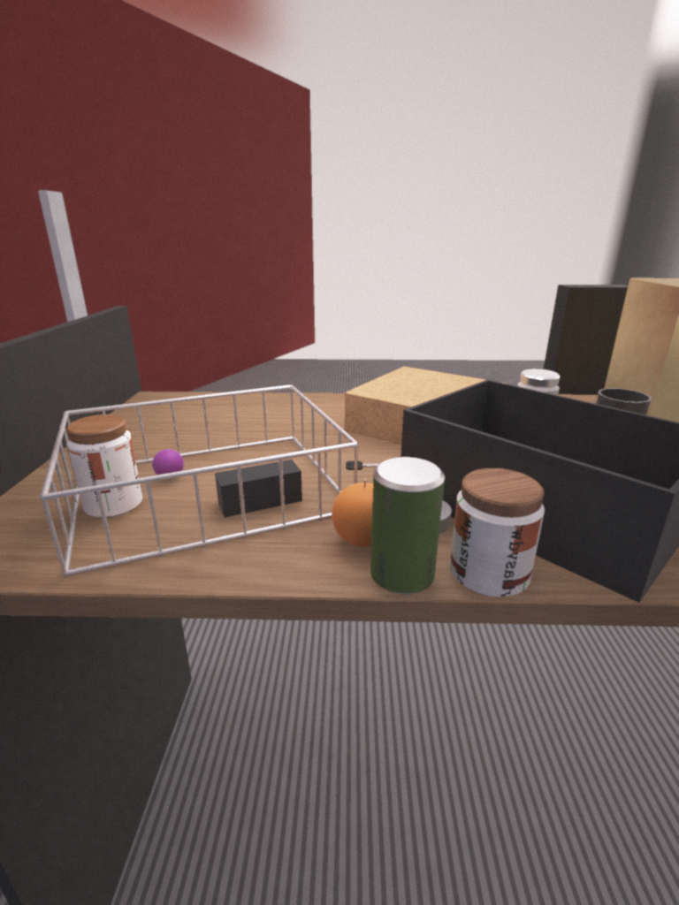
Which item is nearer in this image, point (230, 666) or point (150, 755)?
point (150, 755)

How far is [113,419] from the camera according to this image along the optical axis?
598mm

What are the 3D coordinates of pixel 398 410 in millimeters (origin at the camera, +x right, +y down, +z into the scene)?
(96, -68, 796)

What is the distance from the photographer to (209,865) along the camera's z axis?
1037 millimetres

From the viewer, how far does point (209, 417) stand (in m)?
0.93

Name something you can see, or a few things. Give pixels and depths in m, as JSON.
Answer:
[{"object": "jar", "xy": [103, 463], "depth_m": 0.573}]

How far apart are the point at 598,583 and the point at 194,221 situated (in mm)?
4069

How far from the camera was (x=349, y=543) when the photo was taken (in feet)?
1.77

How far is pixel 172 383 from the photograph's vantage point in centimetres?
390.9

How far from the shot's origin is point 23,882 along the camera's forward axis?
0.71 metres

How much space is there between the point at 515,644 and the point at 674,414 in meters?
1.51

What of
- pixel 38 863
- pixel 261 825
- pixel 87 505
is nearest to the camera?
pixel 87 505

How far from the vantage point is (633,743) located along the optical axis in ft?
4.21

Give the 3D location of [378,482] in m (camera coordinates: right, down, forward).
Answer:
(0.036, 0.027, 0.443)

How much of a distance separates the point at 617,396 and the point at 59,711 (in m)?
1.07

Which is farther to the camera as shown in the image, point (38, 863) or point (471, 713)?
point (471, 713)

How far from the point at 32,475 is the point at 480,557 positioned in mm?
640

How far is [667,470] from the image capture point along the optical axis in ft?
1.95
